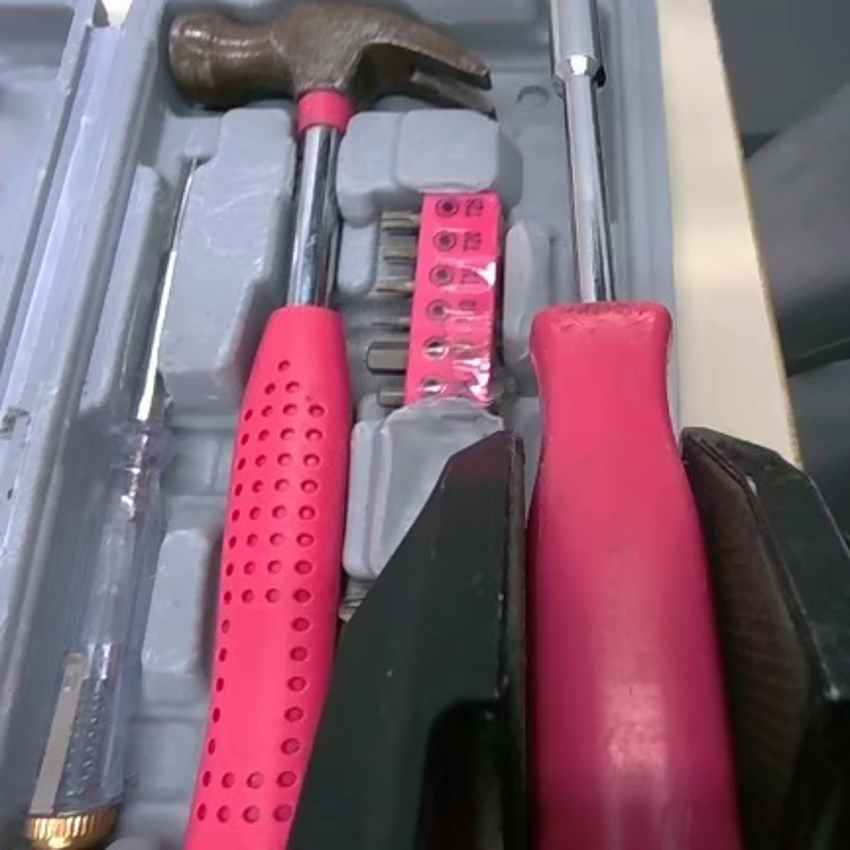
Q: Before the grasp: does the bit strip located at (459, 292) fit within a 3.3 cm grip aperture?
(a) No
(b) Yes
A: b
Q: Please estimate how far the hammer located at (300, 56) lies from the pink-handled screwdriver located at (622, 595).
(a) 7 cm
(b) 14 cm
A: b
